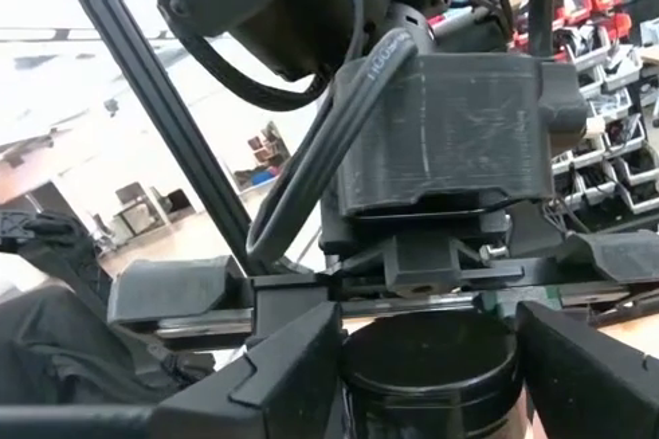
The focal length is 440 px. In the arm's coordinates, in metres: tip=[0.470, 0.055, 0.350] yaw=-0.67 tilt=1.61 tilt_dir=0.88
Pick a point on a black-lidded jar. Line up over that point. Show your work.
Black-lidded jar: pixel (438, 424)
Spot straight below the gripper: (426, 318)
Gap right in the picture: about -0.003 m
Gap up in the picture: about -0.030 m
Picture right, in the arm's axes = (cos(yaw), sin(yaw)) = (cos(-0.67), sin(-0.67)) = (0.784, -0.621)
Picture up, in the arm's axes = (-sin(yaw), cos(yaw)) = (0.621, 0.784)
Move = gap right * picture right + gap up * picture up = -0.003 * (0.784, -0.621) + (-0.030) * (0.621, 0.784) = (-0.021, -0.022) m
Goal = tip + move = (0.470, 0.055) + (-0.021, -0.022) = (0.449, 0.033) m
Distance to move = sqrt((-0.021)^2 + (-0.022)^2) = 0.030 m
Lined up before the move (within 0.02 m)? 0.030 >= 0.02, so no
